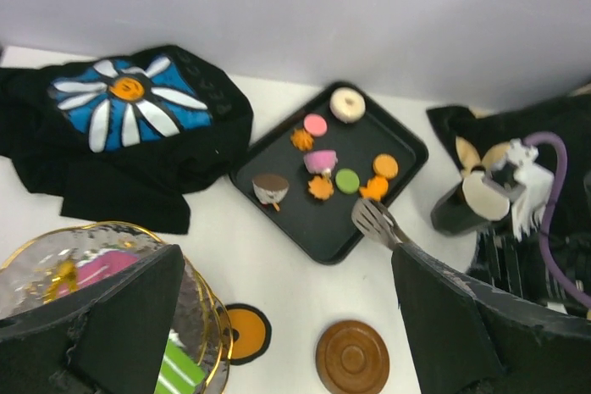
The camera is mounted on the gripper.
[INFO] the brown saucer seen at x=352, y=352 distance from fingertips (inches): 17
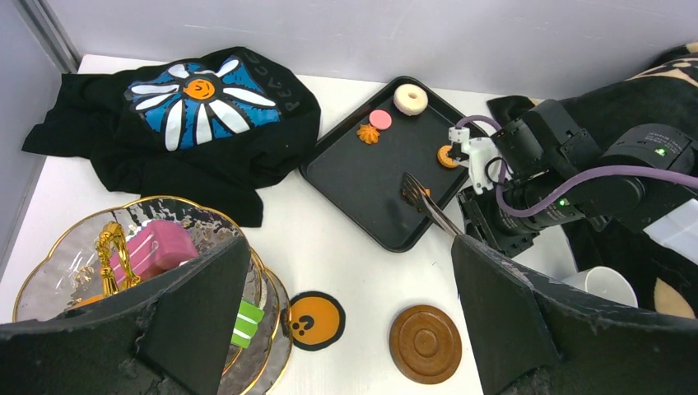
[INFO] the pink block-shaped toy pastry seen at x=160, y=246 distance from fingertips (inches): 7
